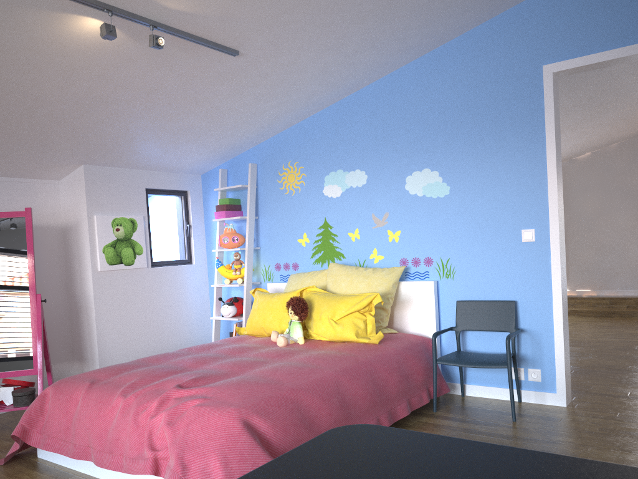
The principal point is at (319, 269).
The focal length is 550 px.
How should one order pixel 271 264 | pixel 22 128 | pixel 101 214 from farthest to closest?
pixel 271 264 → pixel 101 214 → pixel 22 128

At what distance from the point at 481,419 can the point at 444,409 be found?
29 cm

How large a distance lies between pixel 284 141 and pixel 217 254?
1156 mm

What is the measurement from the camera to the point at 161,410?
2.50 metres

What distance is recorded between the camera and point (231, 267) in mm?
4803

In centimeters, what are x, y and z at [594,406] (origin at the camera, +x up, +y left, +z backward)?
(-85, -172, -343)

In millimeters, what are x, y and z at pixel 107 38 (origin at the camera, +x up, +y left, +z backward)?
(1074, 982, -2562)

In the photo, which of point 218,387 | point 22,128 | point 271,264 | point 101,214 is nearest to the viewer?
point 218,387

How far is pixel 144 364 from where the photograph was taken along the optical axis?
330 cm

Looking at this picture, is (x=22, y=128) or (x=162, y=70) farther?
(x=22, y=128)

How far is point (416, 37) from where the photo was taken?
3.58 metres

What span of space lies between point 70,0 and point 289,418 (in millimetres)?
2072

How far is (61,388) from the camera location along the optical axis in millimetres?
3040

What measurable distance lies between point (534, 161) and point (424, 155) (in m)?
0.76

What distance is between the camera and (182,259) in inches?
202

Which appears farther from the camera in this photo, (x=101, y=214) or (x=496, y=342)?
(x=101, y=214)

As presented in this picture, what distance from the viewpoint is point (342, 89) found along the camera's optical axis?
162 inches

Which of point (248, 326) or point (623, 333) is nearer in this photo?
point (248, 326)

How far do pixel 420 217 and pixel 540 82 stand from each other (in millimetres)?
1152

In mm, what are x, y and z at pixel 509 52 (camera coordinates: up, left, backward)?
(1391, -1217, -3527)

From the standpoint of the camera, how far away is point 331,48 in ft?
11.3

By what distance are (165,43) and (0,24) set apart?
0.77 metres

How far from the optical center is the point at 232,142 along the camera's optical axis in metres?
4.62
